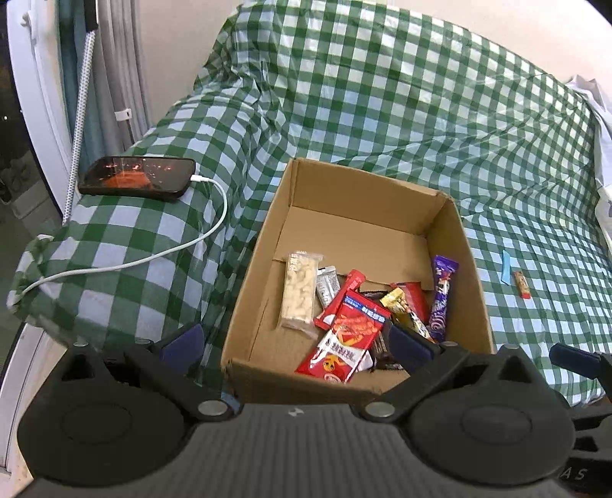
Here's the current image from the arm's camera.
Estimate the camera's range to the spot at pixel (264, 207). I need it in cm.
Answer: about 55.7 cm
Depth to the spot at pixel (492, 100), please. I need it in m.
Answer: about 0.557 m
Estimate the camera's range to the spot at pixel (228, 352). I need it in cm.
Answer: about 23.8 cm
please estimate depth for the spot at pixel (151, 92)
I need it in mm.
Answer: about 817 mm
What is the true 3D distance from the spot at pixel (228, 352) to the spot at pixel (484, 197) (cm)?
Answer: about 72.1 cm
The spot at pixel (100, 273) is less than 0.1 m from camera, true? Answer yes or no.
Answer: no
